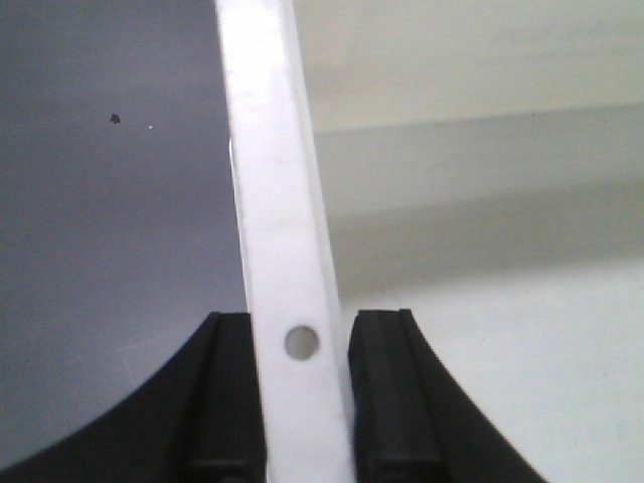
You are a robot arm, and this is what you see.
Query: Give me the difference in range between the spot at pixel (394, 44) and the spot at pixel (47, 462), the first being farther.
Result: 0.171 m.
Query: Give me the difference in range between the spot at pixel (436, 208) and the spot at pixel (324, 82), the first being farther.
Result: 0.056 m.
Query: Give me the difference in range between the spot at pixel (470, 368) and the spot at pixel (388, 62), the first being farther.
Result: 0.057 m.
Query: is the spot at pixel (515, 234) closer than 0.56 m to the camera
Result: Yes.
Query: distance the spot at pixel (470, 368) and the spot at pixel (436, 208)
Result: 0.100 m.
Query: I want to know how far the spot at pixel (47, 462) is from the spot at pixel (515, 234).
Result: 0.302 m.
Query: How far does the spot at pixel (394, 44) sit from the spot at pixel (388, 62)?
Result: 0.015 m.
